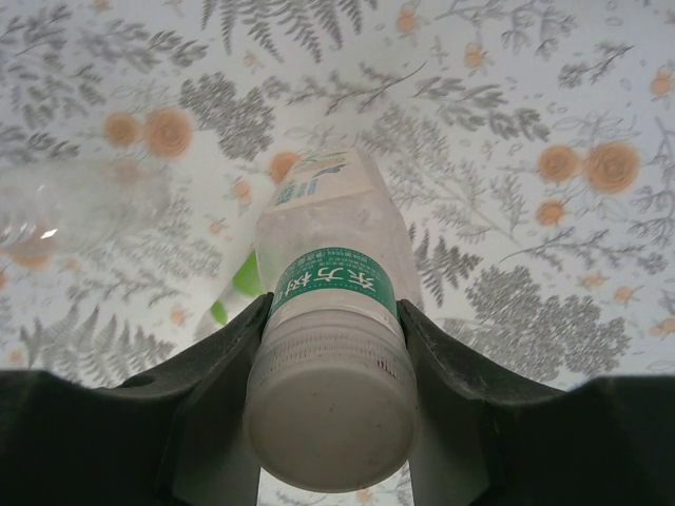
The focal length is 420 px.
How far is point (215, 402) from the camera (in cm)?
7.6
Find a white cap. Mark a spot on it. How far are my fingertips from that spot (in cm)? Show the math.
Where the fingertips would meet: at (334, 304), depth ≈ 14.9 cm
White cap: at (331, 410), depth ≈ 9.2 cm
Forward = object depth - fingertip depth = 9.2 - 14.9 = -5.7 cm
Right of the fingertips ≈ 0.0 cm
Down from the fingertips ≈ 1.6 cm
Total distance = √(forward² + right² + down²) = √((-5.7)² + 0.0² + 1.6²) = 5.9 cm
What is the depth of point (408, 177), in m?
0.337
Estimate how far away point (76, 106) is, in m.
0.351
